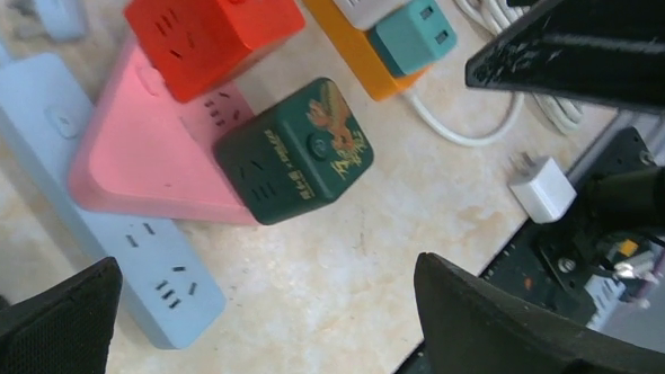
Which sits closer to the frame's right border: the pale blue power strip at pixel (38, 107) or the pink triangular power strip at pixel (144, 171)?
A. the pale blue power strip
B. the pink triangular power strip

B

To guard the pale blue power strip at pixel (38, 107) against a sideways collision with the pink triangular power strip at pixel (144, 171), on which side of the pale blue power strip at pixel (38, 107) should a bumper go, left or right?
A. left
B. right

B

